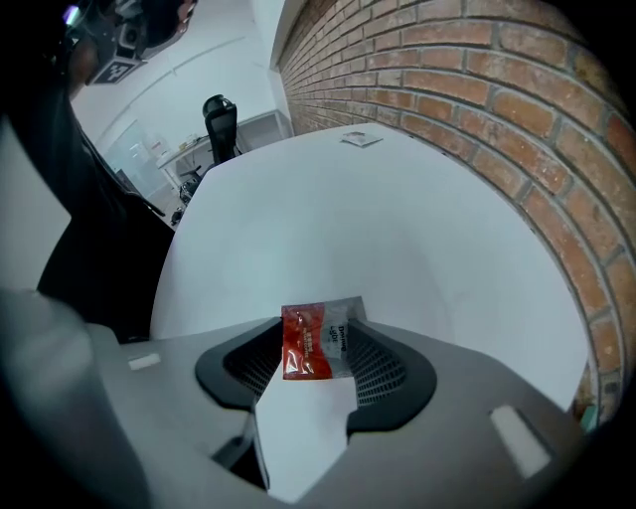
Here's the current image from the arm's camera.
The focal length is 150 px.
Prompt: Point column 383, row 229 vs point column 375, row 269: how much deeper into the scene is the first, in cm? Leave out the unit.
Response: 2.2

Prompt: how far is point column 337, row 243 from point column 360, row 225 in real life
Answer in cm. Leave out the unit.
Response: 3.4

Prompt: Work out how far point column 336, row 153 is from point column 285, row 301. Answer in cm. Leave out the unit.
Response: 28.1

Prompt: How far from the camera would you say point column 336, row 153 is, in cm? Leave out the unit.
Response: 26.3

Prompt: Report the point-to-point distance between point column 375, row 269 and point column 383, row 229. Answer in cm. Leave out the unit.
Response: 4.9

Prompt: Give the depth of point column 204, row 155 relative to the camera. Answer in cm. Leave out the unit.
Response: 155.8

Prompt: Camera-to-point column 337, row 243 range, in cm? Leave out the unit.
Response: 14.8

